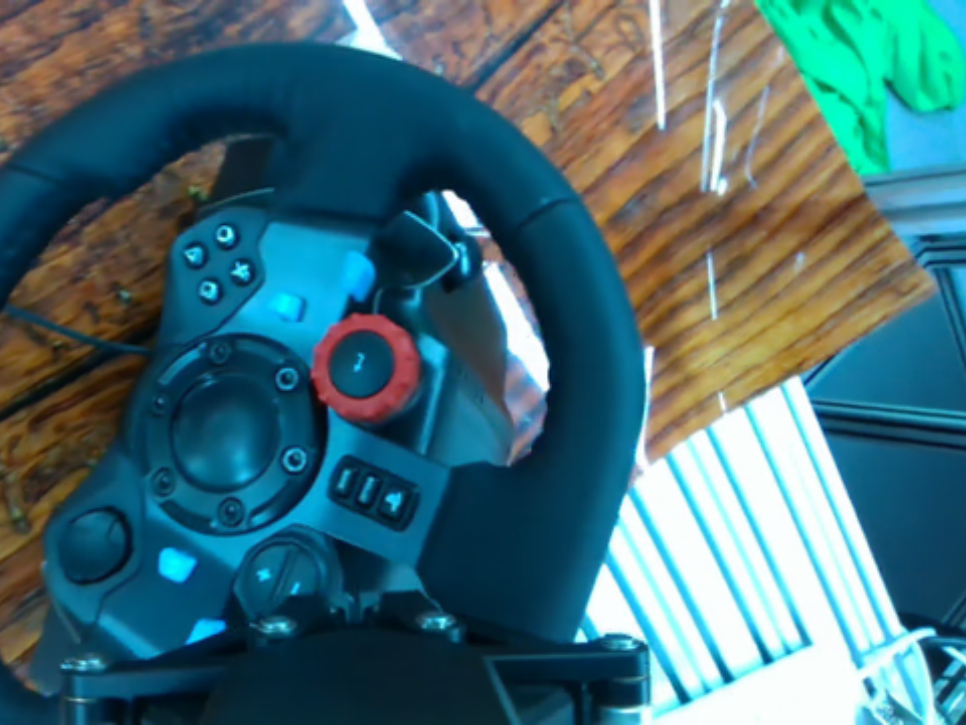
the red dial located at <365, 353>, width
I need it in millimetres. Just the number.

35

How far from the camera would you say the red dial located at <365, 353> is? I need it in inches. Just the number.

11.6

